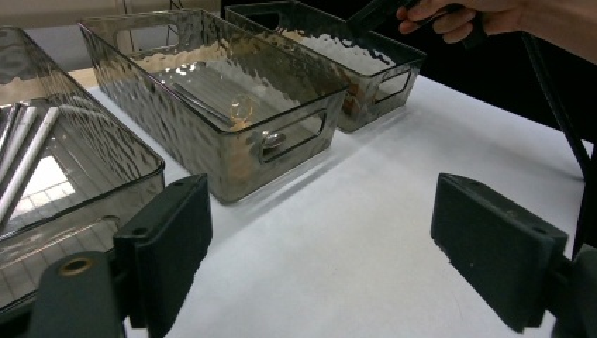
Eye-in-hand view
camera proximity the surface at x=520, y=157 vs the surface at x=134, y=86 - The surface at x=134, y=86
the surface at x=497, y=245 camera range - 3 inches
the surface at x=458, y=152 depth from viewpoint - 15 inches
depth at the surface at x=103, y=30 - 14 inches
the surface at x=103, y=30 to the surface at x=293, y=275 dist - 14 inches
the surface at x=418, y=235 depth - 11 inches
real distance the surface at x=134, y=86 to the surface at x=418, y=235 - 12 inches
